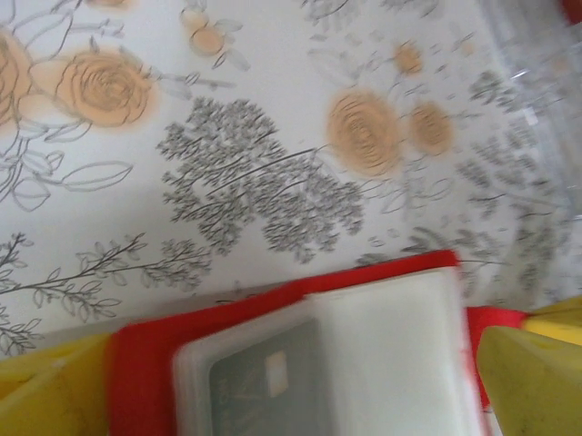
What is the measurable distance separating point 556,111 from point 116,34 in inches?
10.27

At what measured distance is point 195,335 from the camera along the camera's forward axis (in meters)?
0.110

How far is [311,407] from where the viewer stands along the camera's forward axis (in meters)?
0.123

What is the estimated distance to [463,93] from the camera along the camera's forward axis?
196 mm

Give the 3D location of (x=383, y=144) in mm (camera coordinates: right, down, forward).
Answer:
(42, -35, 167)

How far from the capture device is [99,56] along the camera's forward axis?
0.120m

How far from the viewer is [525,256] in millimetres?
197

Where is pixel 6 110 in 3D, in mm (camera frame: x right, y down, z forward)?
(-87, -33, 107)

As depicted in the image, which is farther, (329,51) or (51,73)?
(329,51)

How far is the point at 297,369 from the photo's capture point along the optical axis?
122 millimetres

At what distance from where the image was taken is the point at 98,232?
11.2 cm

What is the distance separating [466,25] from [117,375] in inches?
9.55

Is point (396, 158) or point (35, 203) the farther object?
point (396, 158)

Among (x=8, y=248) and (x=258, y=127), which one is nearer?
(x=8, y=248)

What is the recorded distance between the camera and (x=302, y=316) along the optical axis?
12.8 cm

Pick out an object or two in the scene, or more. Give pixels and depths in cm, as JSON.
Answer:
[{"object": "card holder", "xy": [300, 363], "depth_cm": 12.3}]

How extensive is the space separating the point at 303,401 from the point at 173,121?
0.109 meters

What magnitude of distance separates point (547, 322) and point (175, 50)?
18.9 centimetres
